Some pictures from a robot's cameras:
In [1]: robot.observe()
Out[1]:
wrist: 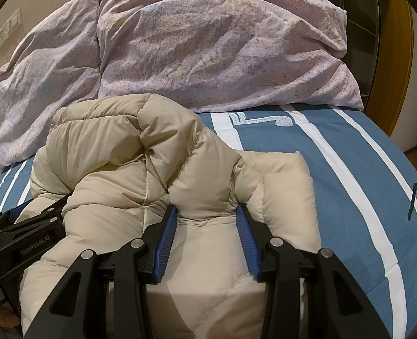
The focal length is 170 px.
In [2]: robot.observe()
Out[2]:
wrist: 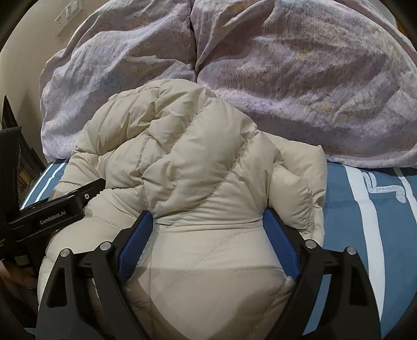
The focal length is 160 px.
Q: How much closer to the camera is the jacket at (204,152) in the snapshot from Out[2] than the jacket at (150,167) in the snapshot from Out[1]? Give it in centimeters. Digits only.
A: 2.2
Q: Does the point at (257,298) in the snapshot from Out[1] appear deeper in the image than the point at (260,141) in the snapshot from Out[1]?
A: No.
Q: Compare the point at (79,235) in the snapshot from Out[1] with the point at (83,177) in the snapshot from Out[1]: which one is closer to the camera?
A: point at (79,235) in the snapshot from Out[1]
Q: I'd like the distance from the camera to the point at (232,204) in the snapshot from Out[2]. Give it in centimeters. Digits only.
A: 9.4
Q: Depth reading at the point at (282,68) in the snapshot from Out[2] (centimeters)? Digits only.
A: 13.5
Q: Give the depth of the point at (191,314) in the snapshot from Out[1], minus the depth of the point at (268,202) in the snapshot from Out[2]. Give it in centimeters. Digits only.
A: -3.7
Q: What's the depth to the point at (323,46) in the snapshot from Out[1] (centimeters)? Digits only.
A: 22.4
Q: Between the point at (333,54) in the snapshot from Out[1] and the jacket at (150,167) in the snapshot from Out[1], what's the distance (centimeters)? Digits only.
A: 42.1
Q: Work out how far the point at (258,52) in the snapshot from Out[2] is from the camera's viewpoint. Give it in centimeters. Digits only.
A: 13.9
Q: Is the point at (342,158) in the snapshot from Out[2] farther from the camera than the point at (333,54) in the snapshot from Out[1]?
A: No.
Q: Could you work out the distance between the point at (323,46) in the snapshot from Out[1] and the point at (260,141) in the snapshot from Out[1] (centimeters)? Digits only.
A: 26.6
